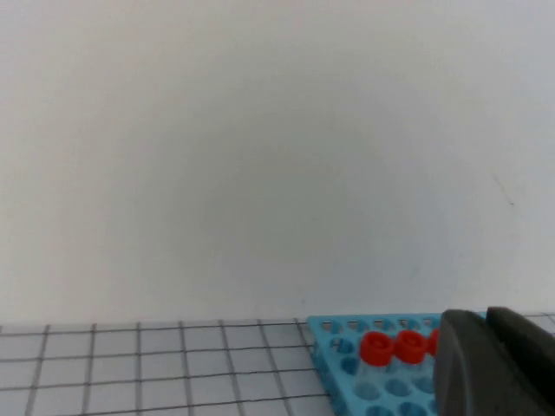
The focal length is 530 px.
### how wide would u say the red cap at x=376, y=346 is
Somewhere near 3.3 cm.

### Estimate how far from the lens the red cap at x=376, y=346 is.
55.3 cm or so.

